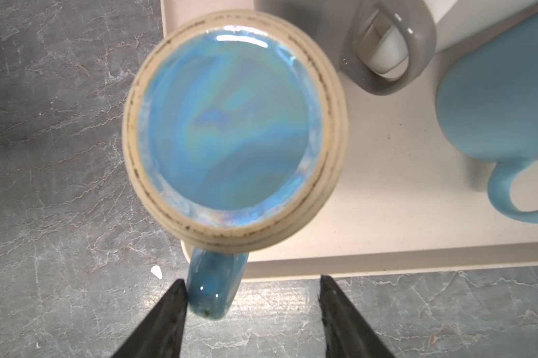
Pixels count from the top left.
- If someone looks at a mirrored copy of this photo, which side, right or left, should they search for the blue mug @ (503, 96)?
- Left.
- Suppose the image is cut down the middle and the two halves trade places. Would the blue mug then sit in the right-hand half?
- No.
